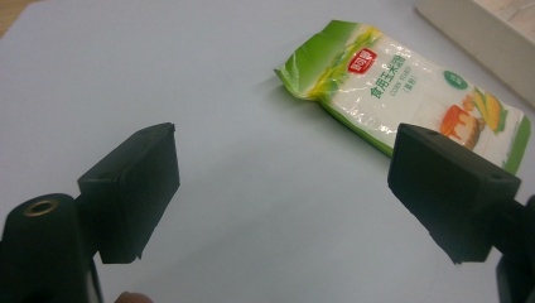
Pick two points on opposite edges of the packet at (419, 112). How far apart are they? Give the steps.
Physical size ≈ 21.8 cm
Opposite edges: (302, 46), (516, 167)
Size in pixels = √((516 - 302)² + (167 - 46)²) = 246 px
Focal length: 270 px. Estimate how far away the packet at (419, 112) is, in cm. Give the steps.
Distance = focal length × physical size / size in pixels = 270 × 21.8 / 246 = 23.9 cm
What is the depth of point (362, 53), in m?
0.264
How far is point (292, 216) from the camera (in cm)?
20.6
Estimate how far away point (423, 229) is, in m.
0.212
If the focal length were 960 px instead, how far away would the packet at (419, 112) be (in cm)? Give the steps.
Distance = focal length × physical size / size in pixels = 960 × 21.8 / 246 = 85.1 cm
